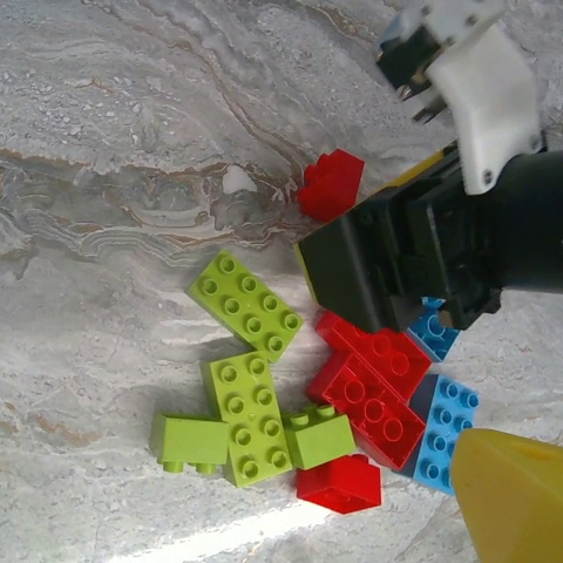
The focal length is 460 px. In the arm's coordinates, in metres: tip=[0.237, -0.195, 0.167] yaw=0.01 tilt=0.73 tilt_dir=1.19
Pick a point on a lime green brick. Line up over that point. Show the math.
Lime green brick: at (229, 292)
Spot straight below the gripper: (126, 414)
Error right in the image ≈ 0.053 m
Error up in the image ≈ 0.064 m
Image right, in the arm's axes = (cos(yaw), sin(yaw)) = (cos(0.01), sin(0.01)) = (1.000, 0.010)
Image up, in the arm's axes = (-sin(yaw), cos(yaw)) = (-0.010, 1.000)
Move = error right × image right + error up × image up = 0.053 × (1.000, 0.010) + 0.064 × (-0.010, 1.000) = (0.052, 0.065) m
Target = tip + move = (0.237, -0.195) + (0.052, 0.065) = (0.289, -0.130) m
Length of the move = √(0.052² + 0.065²) = 0.083 m
Lined up before moving (within 0.02 m)? 0.083 ≥ 0.02, so no
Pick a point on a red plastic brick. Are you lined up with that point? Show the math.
Red plastic brick: at (344, 486)
Spot straight below the gripper: (126, 414)
Error right in the image ≈ 0.106 m
Error up in the image ≈ -0.035 m
Image right, in the arm's axes = (cos(yaw), sin(yaw)) = (cos(0.01), sin(0.01)) = (1.000, 0.010)
Image up, in the arm's axes = (-sin(yaw), cos(yaw)) = (-0.010, 1.000)
Move = error right × image right + error up × image up = 0.106 × (1.000, 0.010) + (-0.035) × (-0.010, 1.000) = (0.106, -0.034) m
Target = tip + move = (0.237, -0.195) + (0.106, -0.034) = (0.343, -0.229) m
Length of the move = √(0.106² + (-0.034)²) = 0.111 m
Lined up (within 0.02 m)? 0.111 ≥ 0.02, so no
